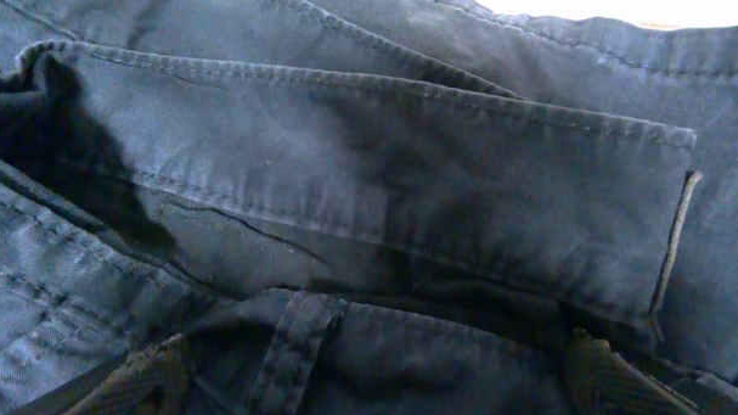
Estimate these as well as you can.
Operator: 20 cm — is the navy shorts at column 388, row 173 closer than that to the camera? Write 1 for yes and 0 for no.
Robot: 1
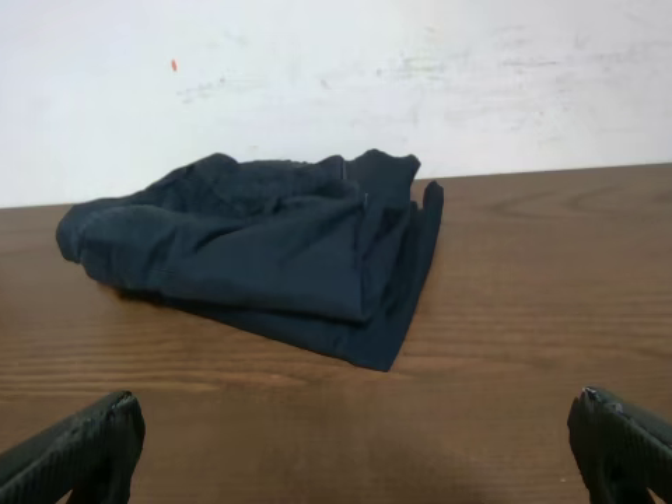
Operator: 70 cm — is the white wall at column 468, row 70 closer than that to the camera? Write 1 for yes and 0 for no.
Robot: 1
